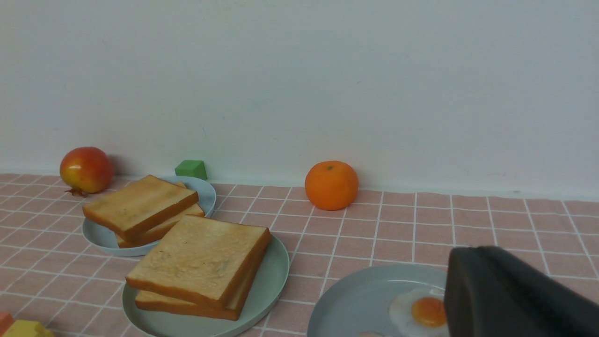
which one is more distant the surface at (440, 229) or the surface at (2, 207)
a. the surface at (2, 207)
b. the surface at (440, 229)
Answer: a
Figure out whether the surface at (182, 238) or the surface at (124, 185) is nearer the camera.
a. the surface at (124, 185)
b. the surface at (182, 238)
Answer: b
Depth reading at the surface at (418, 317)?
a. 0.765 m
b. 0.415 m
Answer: b
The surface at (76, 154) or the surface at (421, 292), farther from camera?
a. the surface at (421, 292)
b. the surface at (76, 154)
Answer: b
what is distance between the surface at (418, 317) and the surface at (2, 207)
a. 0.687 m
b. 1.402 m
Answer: a
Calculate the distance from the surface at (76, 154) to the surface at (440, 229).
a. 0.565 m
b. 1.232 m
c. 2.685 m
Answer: a
